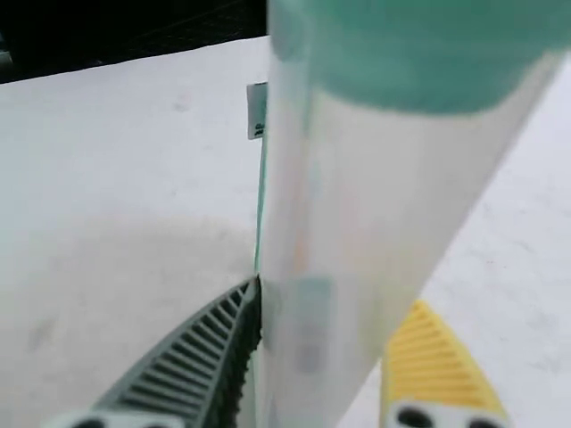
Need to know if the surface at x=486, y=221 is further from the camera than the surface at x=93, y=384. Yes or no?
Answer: yes
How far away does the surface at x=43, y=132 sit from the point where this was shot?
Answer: 356 mm
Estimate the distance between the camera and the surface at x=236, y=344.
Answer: 102 mm
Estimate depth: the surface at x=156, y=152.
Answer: 343 mm
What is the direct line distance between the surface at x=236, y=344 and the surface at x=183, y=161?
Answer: 256 mm
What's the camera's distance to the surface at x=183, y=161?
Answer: 336 mm
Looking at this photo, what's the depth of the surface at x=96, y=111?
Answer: 379 mm
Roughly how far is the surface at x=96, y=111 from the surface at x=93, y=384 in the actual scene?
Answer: 259 mm
